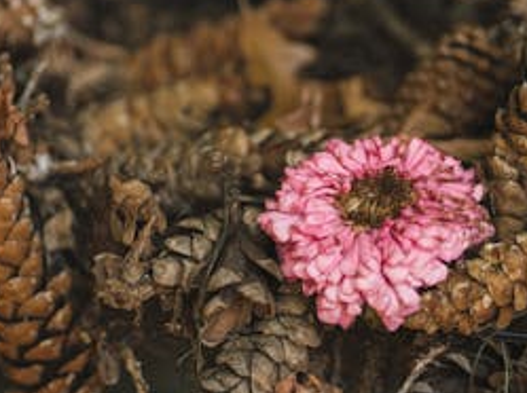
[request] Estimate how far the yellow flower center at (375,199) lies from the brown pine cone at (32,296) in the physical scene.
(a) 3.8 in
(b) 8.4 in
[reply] a
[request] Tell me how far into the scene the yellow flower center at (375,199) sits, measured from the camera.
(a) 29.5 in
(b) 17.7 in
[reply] b
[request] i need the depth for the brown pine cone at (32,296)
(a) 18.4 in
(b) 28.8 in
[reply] a
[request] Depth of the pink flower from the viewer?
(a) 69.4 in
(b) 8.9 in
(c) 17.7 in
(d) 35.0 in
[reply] c
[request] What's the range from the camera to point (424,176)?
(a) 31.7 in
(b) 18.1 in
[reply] b
